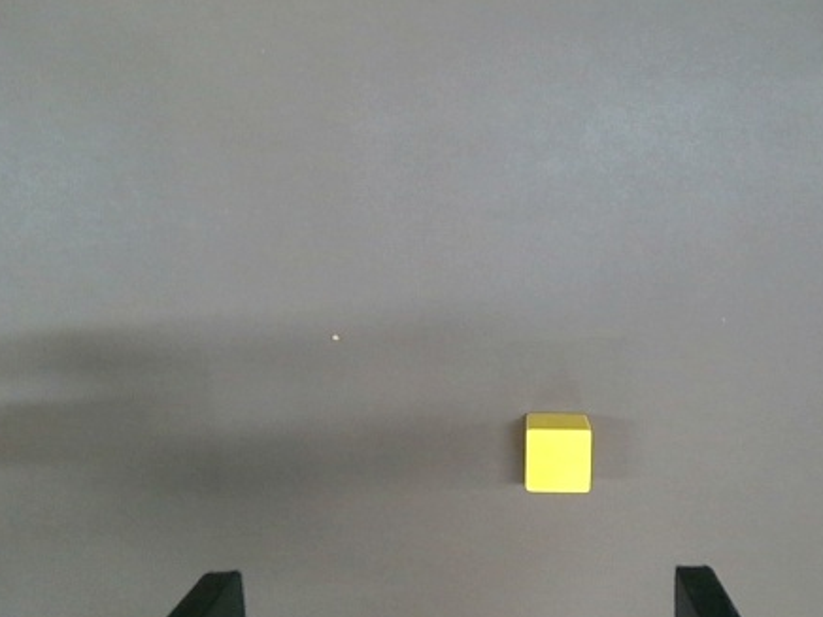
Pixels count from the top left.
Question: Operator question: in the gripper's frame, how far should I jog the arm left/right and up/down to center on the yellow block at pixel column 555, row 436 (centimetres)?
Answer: 5.0 centimeters right, 7.6 centimeters down.

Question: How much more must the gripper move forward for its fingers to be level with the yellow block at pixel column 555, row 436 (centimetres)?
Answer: About 38.3 centimeters.

